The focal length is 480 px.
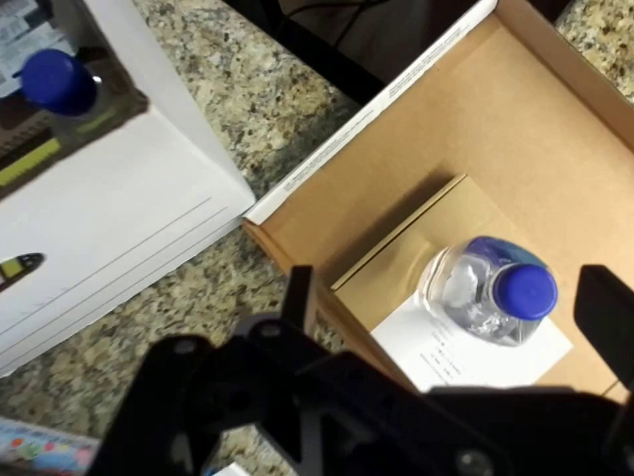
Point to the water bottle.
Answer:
[481, 290]

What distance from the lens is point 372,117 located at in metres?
0.452

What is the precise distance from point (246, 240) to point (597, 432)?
0.399 meters

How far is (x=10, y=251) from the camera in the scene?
260 millimetres

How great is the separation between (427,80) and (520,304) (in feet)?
0.931

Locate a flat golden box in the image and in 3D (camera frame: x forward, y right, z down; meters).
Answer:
[387,281], at (0.417, 0.062, 0.038)

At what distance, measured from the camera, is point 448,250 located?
393 mm

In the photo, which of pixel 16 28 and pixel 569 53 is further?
pixel 16 28

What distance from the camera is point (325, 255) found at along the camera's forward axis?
45.2 cm

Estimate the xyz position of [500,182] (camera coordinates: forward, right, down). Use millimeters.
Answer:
(441, 173, -53)

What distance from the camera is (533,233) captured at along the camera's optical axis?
43.3 cm

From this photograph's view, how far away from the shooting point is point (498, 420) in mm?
87

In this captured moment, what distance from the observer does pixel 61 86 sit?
9.98 inches

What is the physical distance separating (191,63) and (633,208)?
17.39 inches

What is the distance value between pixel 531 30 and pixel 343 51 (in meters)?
0.930

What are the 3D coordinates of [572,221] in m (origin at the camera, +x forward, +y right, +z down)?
(0.432, 0.237, -0.015)

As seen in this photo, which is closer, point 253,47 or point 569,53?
point 569,53

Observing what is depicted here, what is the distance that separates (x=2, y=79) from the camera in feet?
1.565

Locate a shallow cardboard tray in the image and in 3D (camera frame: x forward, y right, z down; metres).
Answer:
(566,139), at (0.440, 0.236, -0.094)

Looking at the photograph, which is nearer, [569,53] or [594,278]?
[594,278]
